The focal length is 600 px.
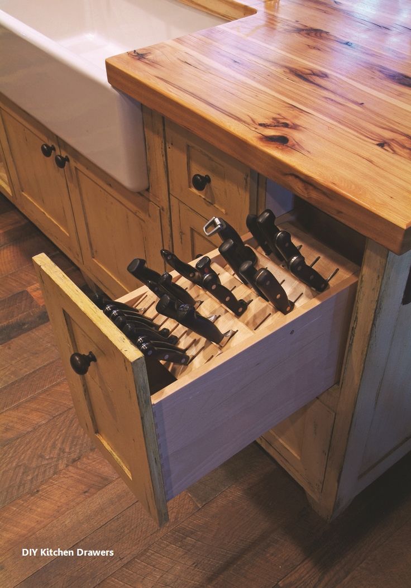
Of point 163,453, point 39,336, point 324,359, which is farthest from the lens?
point 39,336

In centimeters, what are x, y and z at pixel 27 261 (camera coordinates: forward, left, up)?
(200, 59, 11)

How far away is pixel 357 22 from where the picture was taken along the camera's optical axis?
1206 millimetres

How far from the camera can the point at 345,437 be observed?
1087 millimetres

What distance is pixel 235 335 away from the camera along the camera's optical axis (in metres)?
0.86

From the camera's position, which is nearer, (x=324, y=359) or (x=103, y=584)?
(x=324, y=359)

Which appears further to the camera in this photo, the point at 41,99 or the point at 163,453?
the point at 41,99

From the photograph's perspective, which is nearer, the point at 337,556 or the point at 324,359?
the point at 324,359

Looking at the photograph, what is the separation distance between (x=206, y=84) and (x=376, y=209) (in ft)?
1.40

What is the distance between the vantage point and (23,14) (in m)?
1.81

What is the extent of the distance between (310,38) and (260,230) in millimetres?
461

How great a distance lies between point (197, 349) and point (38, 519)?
70 cm

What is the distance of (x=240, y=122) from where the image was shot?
92 cm

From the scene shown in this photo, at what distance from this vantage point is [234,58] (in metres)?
1.09

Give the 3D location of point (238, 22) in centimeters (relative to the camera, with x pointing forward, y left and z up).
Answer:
(124, -7, 56)

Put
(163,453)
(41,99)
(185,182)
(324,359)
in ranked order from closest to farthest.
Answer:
(163,453) → (324,359) → (185,182) → (41,99)

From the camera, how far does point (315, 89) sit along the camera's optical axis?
981 mm

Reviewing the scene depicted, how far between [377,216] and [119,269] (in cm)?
96

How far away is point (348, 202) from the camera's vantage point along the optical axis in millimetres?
771

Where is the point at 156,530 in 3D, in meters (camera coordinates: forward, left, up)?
(1.28, 0.10, -0.51)

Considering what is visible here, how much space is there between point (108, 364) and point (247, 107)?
47cm

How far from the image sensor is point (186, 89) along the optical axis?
101 centimetres

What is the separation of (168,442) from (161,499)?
0.36 ft
